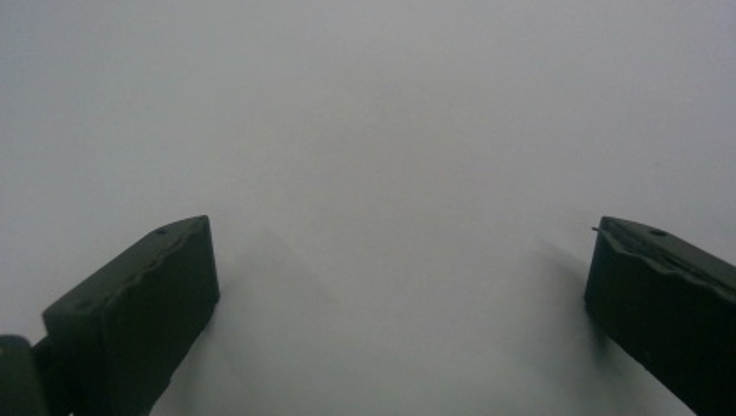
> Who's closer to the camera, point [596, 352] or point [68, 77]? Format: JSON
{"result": "point [596, 352]"}
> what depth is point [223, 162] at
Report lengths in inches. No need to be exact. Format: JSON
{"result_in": 4}
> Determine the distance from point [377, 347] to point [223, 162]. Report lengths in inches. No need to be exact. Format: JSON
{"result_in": 3}
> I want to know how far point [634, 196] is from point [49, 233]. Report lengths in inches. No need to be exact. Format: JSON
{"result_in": 6}
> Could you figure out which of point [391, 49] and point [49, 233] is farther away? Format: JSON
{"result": "point [391, 49]"}
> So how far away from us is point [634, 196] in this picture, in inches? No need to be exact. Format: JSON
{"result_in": 4}
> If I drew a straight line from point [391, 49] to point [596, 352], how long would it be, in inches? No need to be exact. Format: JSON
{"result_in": 4}
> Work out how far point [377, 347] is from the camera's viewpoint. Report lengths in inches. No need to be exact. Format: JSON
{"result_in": 4}
